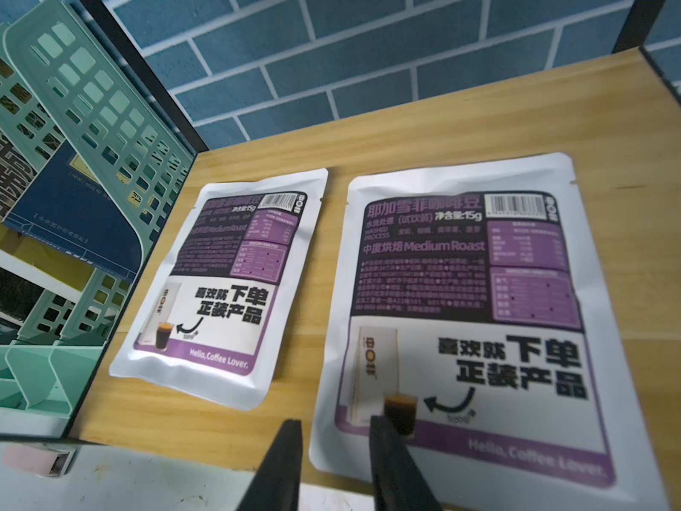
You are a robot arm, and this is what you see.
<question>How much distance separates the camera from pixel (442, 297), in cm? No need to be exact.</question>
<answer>Roughly 11 cm</answer>
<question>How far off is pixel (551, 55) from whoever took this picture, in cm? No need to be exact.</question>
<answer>Roughly 28 cm</answer>
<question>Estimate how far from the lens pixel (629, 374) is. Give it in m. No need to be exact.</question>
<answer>Roughly 0.09 m</answer>
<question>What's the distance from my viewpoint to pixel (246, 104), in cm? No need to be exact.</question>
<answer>Roughly 36 cm</answer>
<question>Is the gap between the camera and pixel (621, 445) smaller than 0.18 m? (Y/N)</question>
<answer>Y</answer>
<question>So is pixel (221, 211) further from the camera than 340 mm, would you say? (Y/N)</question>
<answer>N</answer>
